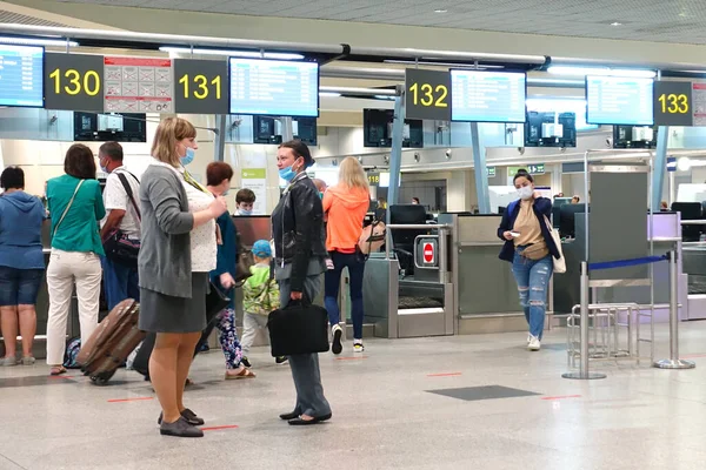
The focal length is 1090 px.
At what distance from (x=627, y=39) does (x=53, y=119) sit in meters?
9.30

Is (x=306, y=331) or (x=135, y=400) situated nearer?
(x=306, y=331)

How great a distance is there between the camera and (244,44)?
10.5 metres

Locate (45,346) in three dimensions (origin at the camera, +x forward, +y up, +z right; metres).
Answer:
(9.18, -0.94, -2.59)

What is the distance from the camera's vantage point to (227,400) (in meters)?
6.77

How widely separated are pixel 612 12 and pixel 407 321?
711 cm

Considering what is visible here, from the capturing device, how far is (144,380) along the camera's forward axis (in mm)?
7688

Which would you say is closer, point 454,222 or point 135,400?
point 135,400

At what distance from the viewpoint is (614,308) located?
8289mm

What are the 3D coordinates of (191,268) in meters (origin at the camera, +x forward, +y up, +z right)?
(5.38, -0.17, -0.80)

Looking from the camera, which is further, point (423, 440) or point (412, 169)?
point (412, 169)

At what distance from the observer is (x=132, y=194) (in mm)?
7520

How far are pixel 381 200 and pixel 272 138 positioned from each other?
228 centimetres

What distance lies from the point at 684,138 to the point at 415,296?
13169 mm

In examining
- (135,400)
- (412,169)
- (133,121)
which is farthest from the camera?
(412,169)

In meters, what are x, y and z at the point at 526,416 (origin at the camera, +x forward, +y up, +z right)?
(6.06, -1.01, 0.96)

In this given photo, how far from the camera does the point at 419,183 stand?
33625 millimetres

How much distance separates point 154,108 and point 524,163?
55.3 ft

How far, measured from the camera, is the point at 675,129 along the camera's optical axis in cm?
2253

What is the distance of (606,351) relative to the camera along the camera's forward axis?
8.59 m

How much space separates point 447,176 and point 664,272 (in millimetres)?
20039

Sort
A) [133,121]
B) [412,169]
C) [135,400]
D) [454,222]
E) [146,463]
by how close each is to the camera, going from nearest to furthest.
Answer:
[146,463], [135,400], [454,222], [133,121], [412,169]

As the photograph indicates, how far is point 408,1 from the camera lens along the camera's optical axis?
14.7 meters
